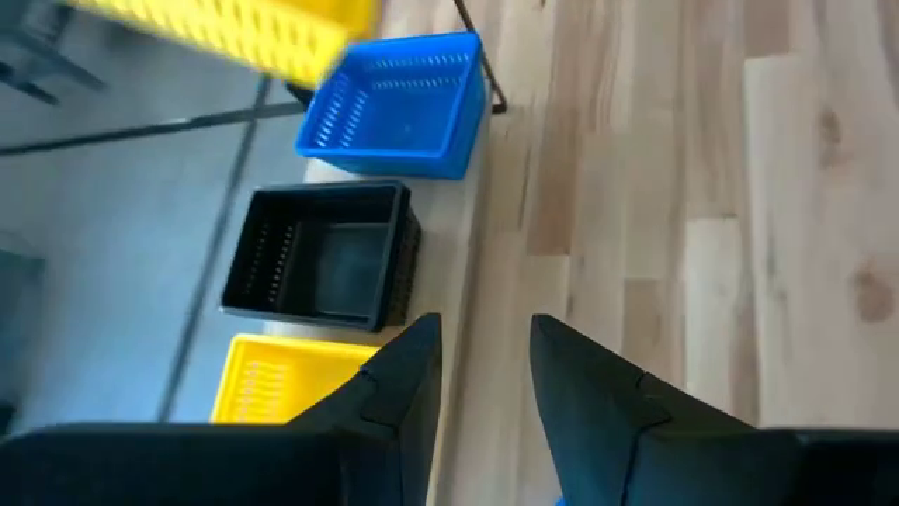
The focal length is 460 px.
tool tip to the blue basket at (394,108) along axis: 39.0 centimetres
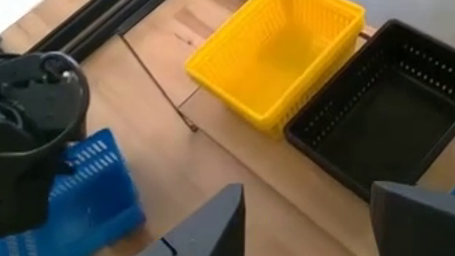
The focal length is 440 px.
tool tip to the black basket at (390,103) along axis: 34.1 centimetres
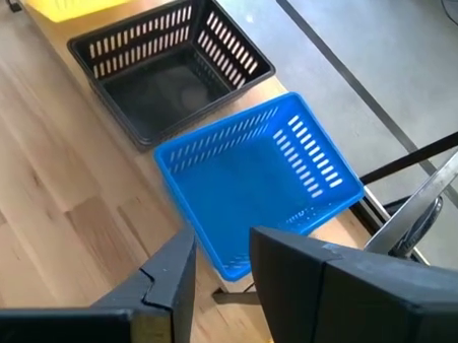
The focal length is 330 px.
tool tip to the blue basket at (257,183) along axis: 23.0 centimetres
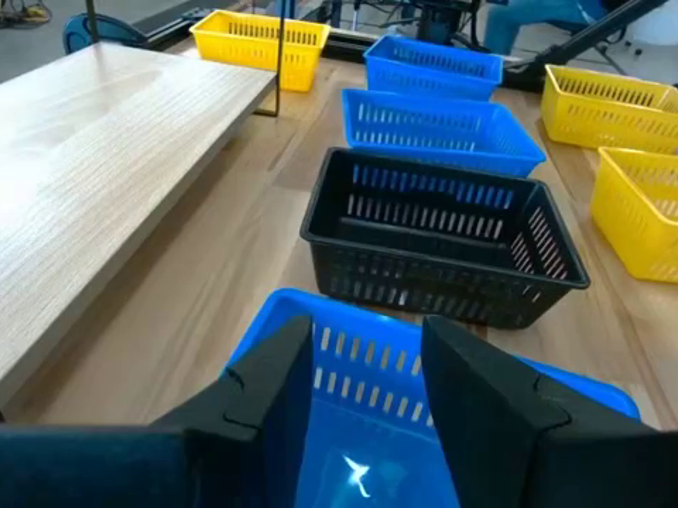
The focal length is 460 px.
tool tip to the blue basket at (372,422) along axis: 8.7 centimetres
